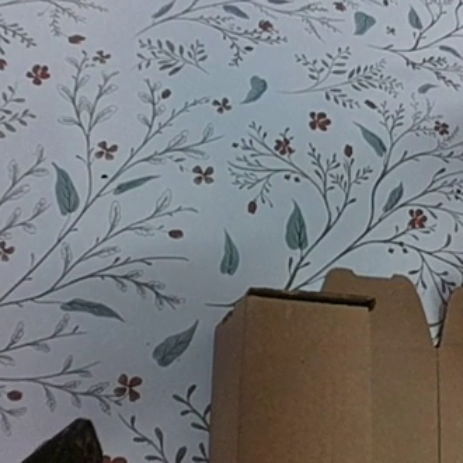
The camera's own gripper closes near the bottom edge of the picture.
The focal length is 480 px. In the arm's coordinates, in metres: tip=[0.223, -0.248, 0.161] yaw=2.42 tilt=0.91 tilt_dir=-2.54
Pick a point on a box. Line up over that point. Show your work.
Box: at (354, 431)
Going straight down, the gripper lands at: (240, 439)
Offset right in the picture ≈ 0.041 m
Offset up in the picture ≈ 0.002 m
Picture right, in the arm's axes = (cos(yaw), sin(yaw)) = (cos(2.42), sin(2.42)) = (-0.751, 0.661)
Picture up, in the arm's axes = (-sin(yaw), cos(yaw)) = (-0.661, -0.751)
Move = offset right · picture right + offset up · picture up = 0.041 · (-0.751, 0.661) + 0.002 · (-0.661, -0.751) = (-0.032, 0.026) m
Goal = tip + move = (0.223, -0.248) + (-0.032, 0.026) = (0.191, -0.222) m
Length of the move = √((-0.032)² + 0.026²) = 0.041 m
Lined up before the move (within 0.02 m)? 0.041 ≥ 0.02, so no
